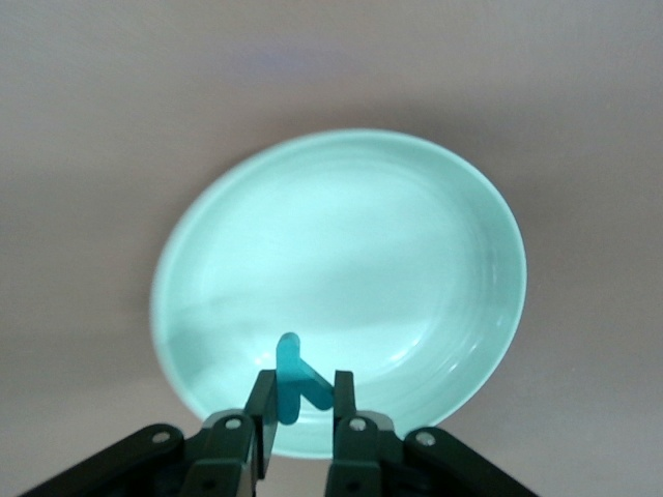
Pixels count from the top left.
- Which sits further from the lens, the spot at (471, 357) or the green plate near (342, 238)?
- The spot at (471, 357).
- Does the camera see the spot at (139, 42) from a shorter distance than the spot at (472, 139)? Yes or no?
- Yes.
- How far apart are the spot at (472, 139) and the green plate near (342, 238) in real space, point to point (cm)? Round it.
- Roughly 9 centimeters.
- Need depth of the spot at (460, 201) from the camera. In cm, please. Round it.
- Roughly 21 centimeters.
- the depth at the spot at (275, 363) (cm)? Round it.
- Roughly 24 centimeters.
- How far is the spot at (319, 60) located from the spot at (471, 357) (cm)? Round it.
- Roughly 19 centimeters.
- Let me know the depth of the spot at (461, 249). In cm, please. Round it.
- Roughly 23 centimeters.
